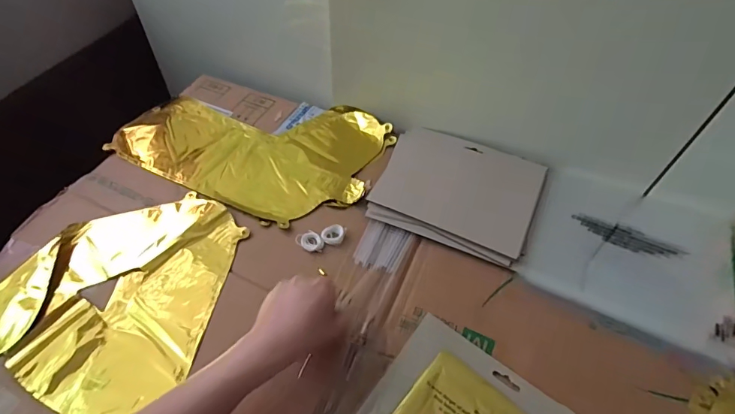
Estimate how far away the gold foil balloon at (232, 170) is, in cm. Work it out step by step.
Edges: (105, 145), (368, 165)
Physical size: about 41.2 cm
Size in pixels = sqrt((368 - 105)^2 + (165 - 145)^2) = 264 px
Focal length: about 430 px
Distance = focal length * physical size / size in pixels = 430 * 41.2 / 264 = 67.1 cm
